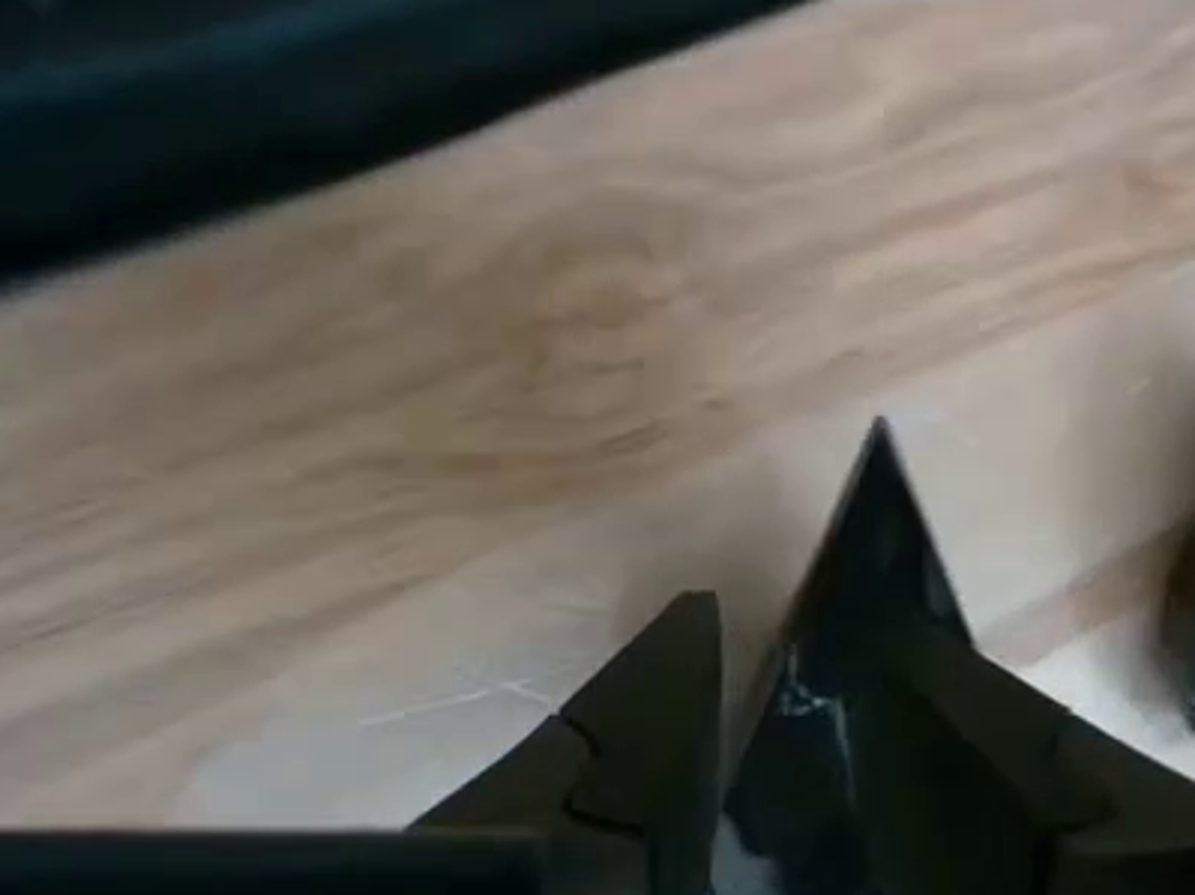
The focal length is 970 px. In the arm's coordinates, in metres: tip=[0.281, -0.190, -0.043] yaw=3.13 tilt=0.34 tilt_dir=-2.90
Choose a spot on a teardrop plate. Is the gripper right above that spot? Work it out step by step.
Teardrop plate: pixel (819, 710)
Going straight down, the gripper lands at: (736, 592)
Gap right in the image ≈ 0.011 m
Gap up in the image ≈ -0.019 m
Image right, in the arm's axes = (cos(yaw), sin(yaw)) = (cos(3.13), sin(3.13)) = (-1.000, 0.012)
Image up, in the arm's axes = (-sin(yaw), cos(yaw)) = (-0.012, -1.000)
Move = gap right × image right + gap up × image up = 0.011 × (-1.000, 0.012) + (-0.019) × (-0.012, -1.000) = (-0.011, 0.019) m
Target = tip + move = (0.281, -0.190) + (-0.011, 0.019) = (0.270, -0.171) m
Distance to move = √((-0.011)² + 0.019²) = 0.022 m
Lined up (within 0.02 m)? 0.022 ≥ 0.02, so no
